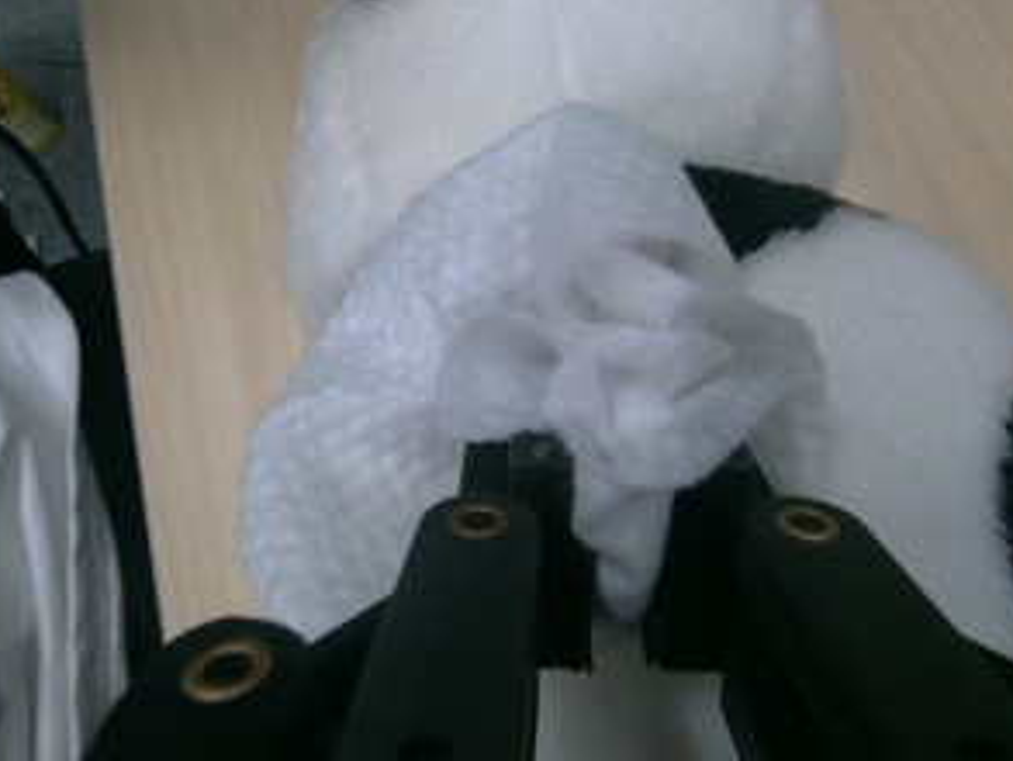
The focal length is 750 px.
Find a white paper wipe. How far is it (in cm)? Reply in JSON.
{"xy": [551, 309], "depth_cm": 9.1}
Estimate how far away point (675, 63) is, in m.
0.138
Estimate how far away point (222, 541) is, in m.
0.221
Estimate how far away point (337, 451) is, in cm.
9.9
